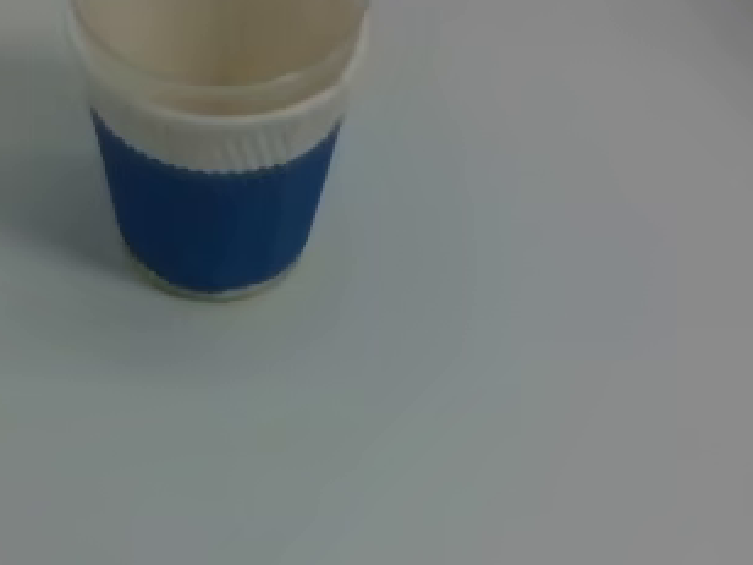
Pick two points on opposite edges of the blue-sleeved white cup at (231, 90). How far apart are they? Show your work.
Real span ≈ 6.3 cm
Edges: (89, 90), (348, 90)
Span in pixels = 348 − 89 = 259 px
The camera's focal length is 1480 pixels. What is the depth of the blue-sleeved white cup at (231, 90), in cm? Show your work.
Depth = focal length × real span ÷ span in pixels = 1480 × 6.3 ÷ 259 = 36.0 cm
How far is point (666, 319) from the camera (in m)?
0.422
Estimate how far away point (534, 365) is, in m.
0.412
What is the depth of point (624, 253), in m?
0.437
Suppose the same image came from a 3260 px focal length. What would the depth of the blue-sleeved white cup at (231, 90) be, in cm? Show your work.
Depth = focal length × real span ÷ span in pixels = 3260 × 6.3 ÷ 259 = 79.3 cm
